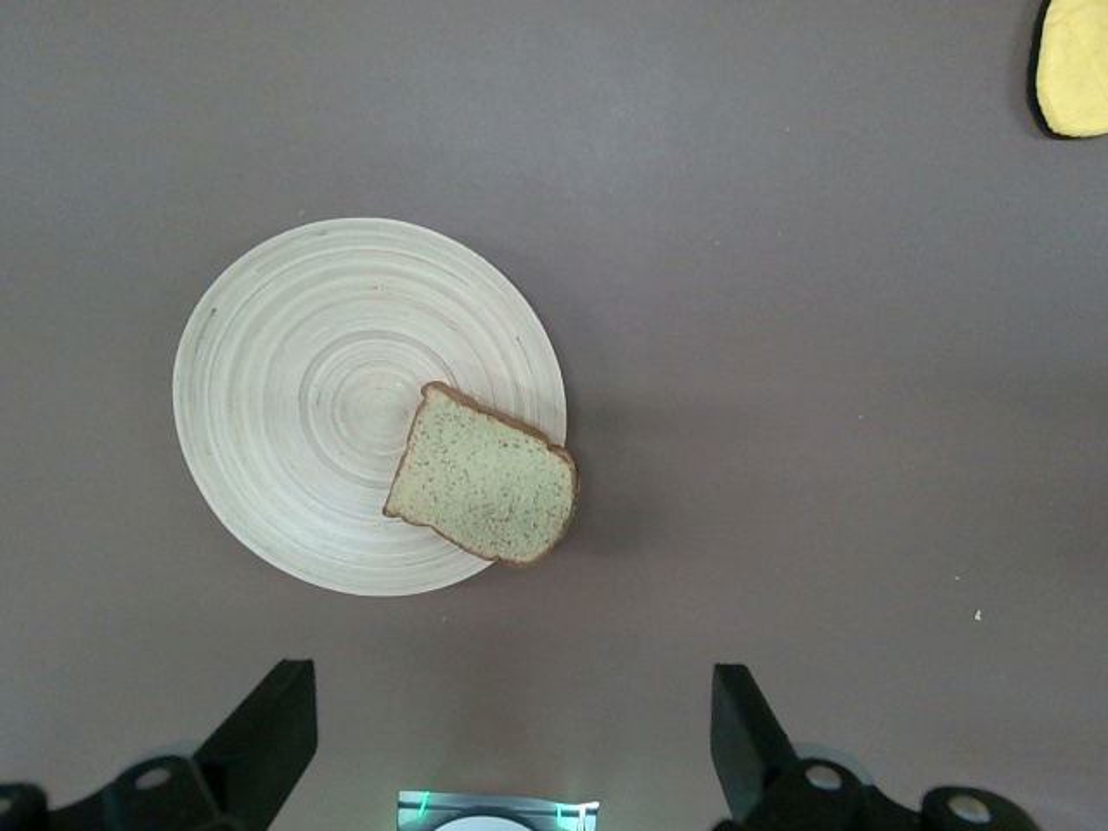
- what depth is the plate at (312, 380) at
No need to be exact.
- 21 in
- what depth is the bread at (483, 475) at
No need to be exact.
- 20 in
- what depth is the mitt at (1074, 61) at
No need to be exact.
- 19 in
